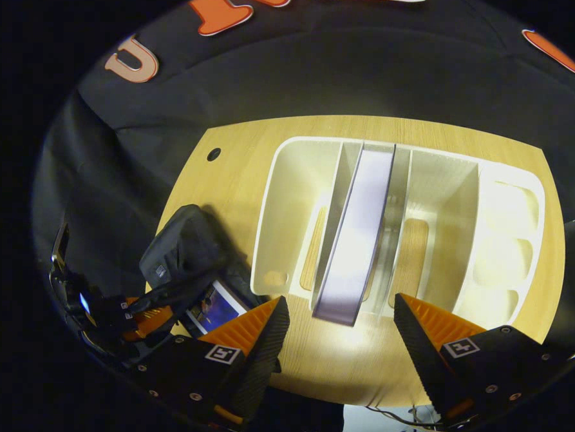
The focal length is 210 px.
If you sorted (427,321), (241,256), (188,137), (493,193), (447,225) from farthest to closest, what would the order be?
(188,137)
(241,256)
(447,225)
(493,193)
(427,321)

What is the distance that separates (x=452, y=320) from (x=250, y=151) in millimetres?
586

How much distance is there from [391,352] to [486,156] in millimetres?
500

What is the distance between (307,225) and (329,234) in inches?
6.16

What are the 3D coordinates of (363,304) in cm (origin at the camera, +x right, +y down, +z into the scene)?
(11.9, 16.9, 29.8)

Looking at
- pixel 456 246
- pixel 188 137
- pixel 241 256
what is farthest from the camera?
pixel 188 137

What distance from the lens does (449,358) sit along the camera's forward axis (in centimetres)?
4.3

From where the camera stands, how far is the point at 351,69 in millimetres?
270

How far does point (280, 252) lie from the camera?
1.048ft

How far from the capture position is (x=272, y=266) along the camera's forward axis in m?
0.30

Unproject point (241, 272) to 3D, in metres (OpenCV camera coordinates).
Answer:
(-0.097, 0.128, 0.403)

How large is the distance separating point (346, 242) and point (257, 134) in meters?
0.54

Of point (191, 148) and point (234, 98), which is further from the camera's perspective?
point (191, 148)

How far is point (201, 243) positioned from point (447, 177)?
47.0 centimetres

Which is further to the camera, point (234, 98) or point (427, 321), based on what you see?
point (234, 98)

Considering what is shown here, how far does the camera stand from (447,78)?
19.0cm

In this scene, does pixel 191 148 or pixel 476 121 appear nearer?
pixel 476 121

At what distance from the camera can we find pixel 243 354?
7.3 cm

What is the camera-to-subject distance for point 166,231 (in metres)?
0.47

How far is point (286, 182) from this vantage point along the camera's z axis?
11.66 inches

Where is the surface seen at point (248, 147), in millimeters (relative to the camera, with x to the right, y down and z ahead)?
(-121, -222, 565)

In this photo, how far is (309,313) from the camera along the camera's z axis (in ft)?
1.10

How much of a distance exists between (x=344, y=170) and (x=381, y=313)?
0.852ft
